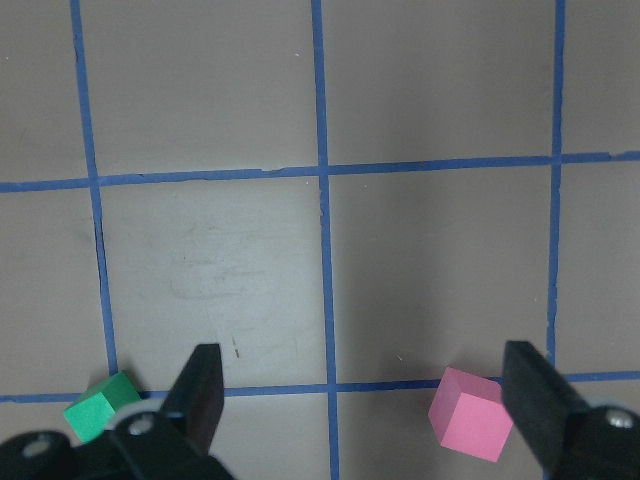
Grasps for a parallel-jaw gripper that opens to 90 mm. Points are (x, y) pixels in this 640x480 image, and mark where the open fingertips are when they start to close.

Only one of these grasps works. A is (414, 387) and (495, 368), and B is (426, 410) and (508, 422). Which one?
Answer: B

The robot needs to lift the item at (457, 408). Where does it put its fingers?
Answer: [[429, 431], [503, 393]]

